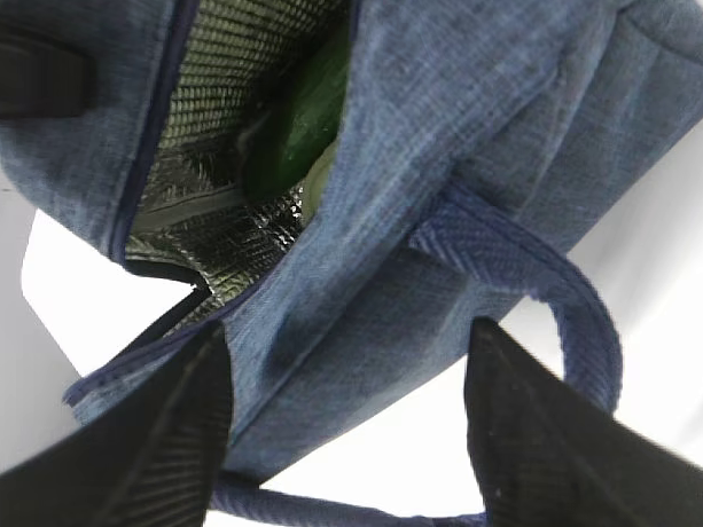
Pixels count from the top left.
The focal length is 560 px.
Would point [48, 277] be more than 80 cm from the camera in this shot? Write 1 for yes and 0 for no. -> 0
The dark green cucumber at pixel [306, 113] and point [554, 513]: which is further from the camera? -> dark green cucumber at pixel [306, 113]
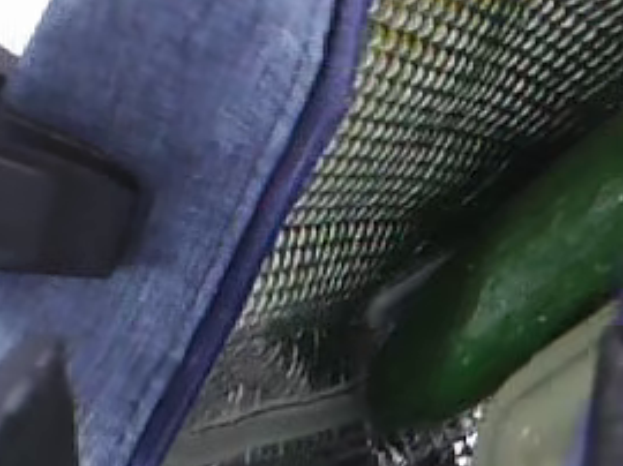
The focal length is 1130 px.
Would the cucumber at pixel [550, 266] be more than 40 cm from the camera in this shot? Write 1 for yes and 0 for no. -> 0
The lunch box at pixel [204, 123] and point [379, 361]: which is further from the camera? -> point [379, 361]
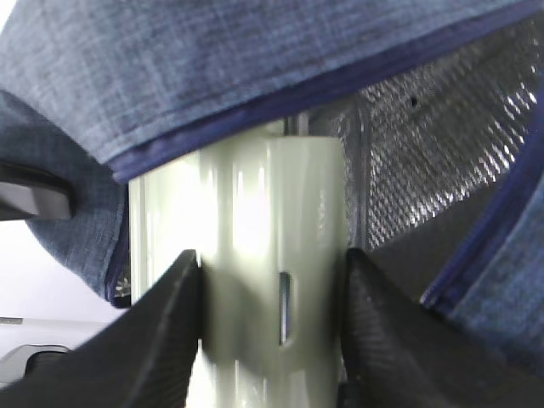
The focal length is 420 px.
Would the box at pixel [272, 255] be more than 6.1 cm from the camera in this shot? Write 1 for yes and 0 for no. -> 1
